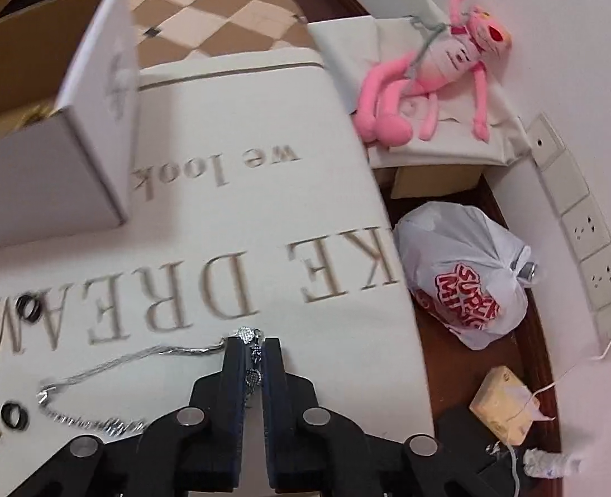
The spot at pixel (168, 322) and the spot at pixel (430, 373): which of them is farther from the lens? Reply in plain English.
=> The more distant is the spot at pixel (430, 373).
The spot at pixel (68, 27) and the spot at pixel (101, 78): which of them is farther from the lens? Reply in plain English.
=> The more distant is the spot at pixel (68, 27).
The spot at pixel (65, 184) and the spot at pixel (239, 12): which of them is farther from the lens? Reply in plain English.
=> The more distant is the spot at pixel (239, 12).
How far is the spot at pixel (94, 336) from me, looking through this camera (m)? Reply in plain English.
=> I'd say 0.117 metres.
